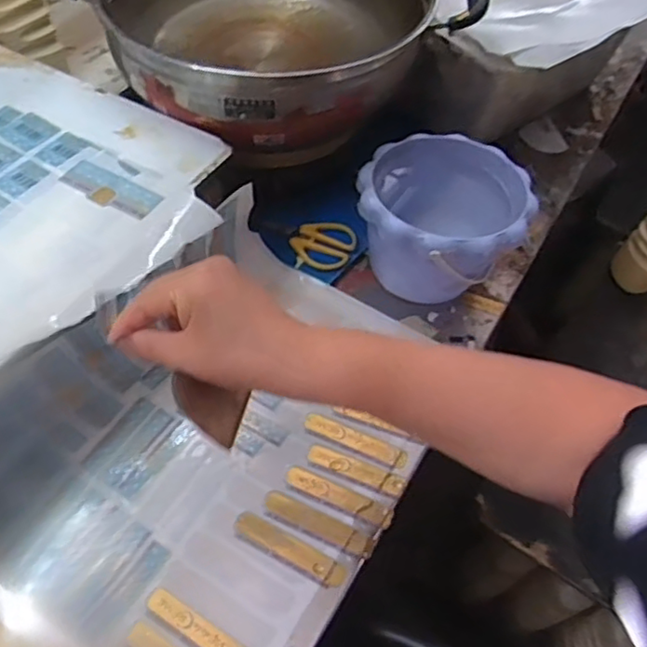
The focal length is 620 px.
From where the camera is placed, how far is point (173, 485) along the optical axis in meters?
0.507

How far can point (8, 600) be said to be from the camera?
1.414 feet

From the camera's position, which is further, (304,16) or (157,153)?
(304,16)

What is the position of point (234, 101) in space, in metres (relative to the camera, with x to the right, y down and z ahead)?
(-0.083, -0.196, 0.561)

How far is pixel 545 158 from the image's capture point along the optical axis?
85.1cm

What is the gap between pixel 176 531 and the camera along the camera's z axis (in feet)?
1.583

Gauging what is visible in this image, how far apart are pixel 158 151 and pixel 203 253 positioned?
99mm

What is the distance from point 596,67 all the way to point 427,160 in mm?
388

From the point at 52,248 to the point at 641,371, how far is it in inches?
34.44

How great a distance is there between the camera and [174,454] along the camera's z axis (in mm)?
523

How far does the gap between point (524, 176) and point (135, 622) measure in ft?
1.699

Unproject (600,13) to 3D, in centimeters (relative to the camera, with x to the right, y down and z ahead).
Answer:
(29.0, -32.9, 73.7)

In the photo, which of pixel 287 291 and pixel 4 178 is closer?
pixel 4 178

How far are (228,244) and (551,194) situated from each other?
1.346 ft

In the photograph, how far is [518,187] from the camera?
2.038 ft

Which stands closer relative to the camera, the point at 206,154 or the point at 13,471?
the point at 13,471

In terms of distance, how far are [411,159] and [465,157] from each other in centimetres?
6.1

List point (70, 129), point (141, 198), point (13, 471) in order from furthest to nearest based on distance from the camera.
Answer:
point (70, 129), point (141, 198), point (13, 471)

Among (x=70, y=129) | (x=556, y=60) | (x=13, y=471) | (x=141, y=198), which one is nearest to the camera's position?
(x=13, y=471)

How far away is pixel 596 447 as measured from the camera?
1.212 ft

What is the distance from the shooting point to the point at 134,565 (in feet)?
1.497

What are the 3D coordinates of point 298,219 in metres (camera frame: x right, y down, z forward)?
(-0.033, -0.117, 0.721)

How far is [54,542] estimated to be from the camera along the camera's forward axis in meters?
0.459
